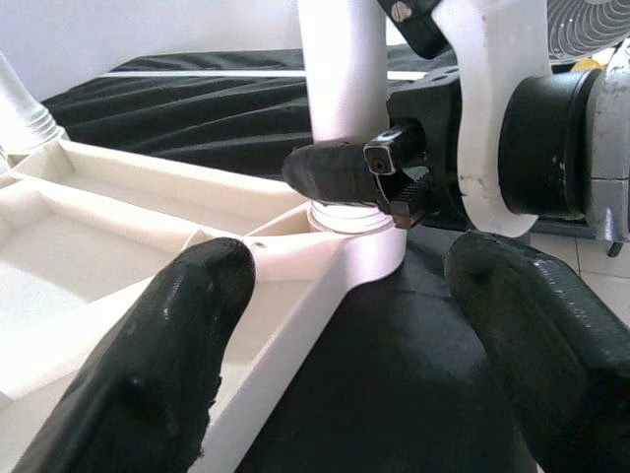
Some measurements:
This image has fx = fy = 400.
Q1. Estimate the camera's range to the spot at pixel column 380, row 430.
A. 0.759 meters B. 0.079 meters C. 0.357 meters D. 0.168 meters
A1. D

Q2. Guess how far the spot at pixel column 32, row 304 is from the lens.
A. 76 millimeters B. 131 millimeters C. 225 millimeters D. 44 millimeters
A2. C

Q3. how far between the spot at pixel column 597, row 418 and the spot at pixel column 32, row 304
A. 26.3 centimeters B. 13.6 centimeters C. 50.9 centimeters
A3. A

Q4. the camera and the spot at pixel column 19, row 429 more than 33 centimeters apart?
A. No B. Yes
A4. A

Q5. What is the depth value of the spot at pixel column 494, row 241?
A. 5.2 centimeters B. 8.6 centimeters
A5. B

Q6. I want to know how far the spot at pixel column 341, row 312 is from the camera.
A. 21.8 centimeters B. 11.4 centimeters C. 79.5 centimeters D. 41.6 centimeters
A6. A

